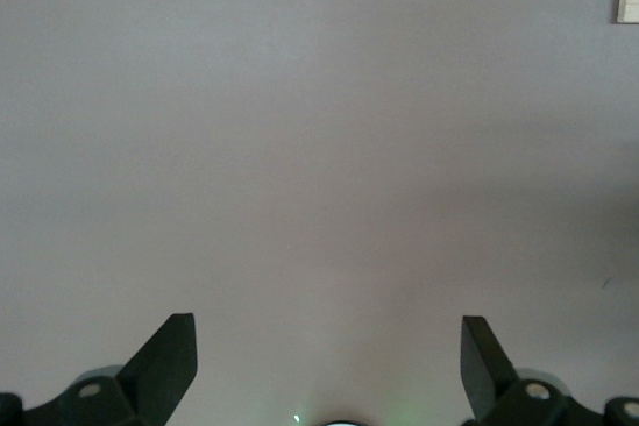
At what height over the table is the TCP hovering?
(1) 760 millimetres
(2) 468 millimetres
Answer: 2
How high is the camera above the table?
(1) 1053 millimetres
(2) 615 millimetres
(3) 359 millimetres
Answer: 2
